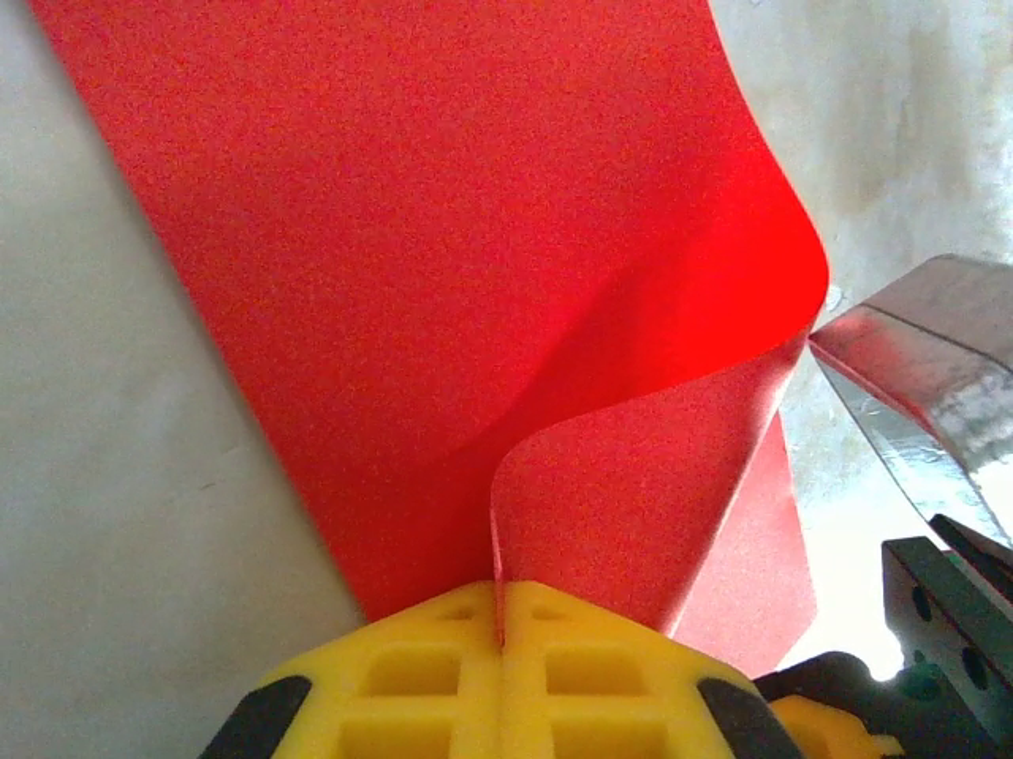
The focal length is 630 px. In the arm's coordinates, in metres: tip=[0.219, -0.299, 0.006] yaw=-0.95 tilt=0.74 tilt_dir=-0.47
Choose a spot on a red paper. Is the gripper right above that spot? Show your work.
Red paper: at (459, 228)
Where the gripper would land: (494, 607)
Offset right in the picture: about -0.008 m
Offset up in the picture: about 0.056 m
Picture right, in the arm's axes = (cos(yaw), sin(yaw)) = (cos(-0.95), sin(-0.95)) = (0.582, -0.813)
Picture up, in the arm's axes = (-sin(yaw), cos(yaw)) = (0.813, 0.582)
Move = offset right * picture right + offset up * picture up = -0.008 * (0.582, -0.813) + 0.056 * (0.813, 0.582) = (0.041, 0.039) m
Target = tip + move = (0.219, -0.299) + (0.041, 0.039) = (0.260, -0.260) m
Distance to move = sqrt(0.041^2 + 0.039^2) = 0.057 m
Lined up (within 0.02 m)? 0.057 >= 0.02, so no
